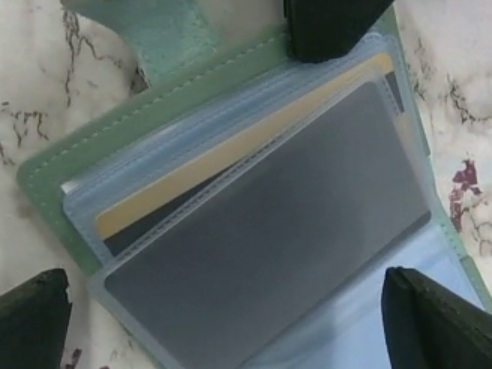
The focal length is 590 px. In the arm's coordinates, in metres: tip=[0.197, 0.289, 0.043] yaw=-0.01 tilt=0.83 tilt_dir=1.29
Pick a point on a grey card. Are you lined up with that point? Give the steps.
Grey card: pixel (260, 242)
Going straight down, the gripper lands at: (222, 279)
Error right in the picture ≈ 0.011 m
Error up in the picture ≈ 0.009 m
Picture right, in the arm's axes = (cos(yaw), sin(yaw)) = (cos(-0.01), sin(-0.01)) = (1.000, -0.010)
Picture up, in the arm's axes = (-sin(yaw), cos(yaw)) = (0.010, 1.000)
Move = error right · picture right + error up · picture up = 0.011 · (1.000, -0.010) + 0.009 · (0.010, 1.000) = (0.011, 0.009) m
Target = tip + move = (0.197, 0.289) + (0.011, 0.009) = (0.208, 0.298) m
Distance to move = √(0.011² + 0.009²) = 0.014 m
Lined up (within 0.02 m)? 0.014 < 0.02, so yes
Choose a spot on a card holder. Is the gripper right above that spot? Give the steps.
Card holder: pixel (159, 23)
Going straight down, the gripper lands at: (222, 279)
Error right in the picture ≈ -0.014 m
Error up in the picture ≈ 0.067 m
Picture right, in the arm's axes = (cos(yaw), sin(yaw)) = (cos(-0.01), sin(-0.01)) = (1.000, -0.010)
Picture up, in the arm's axes = (-sin(yaw), cos(yaw)) = (0.010, 1.000)
Move = error right · picture right + error up · picture up = -0.014 · (1.000, -0.010) + 0.067 · (0.010, 1.000) = (-0.013, 0.067) m
Target = tip + move = (0.197, 0.289) + (-0.013, 0.067) = (0.184, 0.356) m
Distance to move = √((-0.013)² + 0.067²) = 0.068 m
Lined up (within 0.02 m)? 0.068 ≥ 0.02, so no
